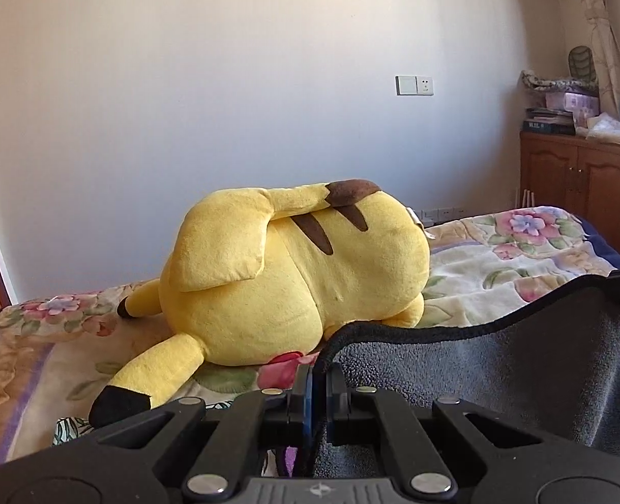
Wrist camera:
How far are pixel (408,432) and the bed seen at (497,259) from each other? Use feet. 2.4
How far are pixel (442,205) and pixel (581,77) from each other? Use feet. 3.5
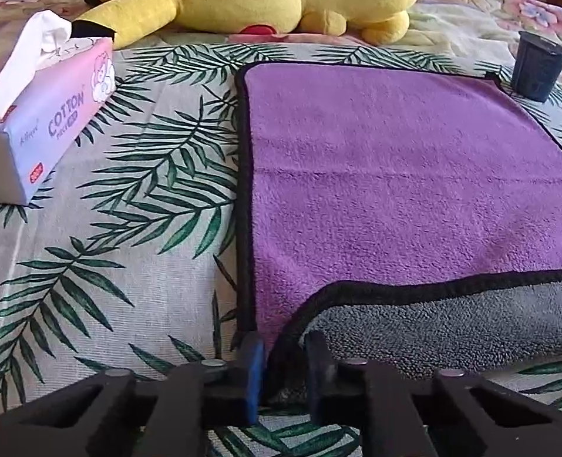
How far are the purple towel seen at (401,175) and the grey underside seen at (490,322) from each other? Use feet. 0.4
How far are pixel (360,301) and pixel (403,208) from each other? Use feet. 0.3
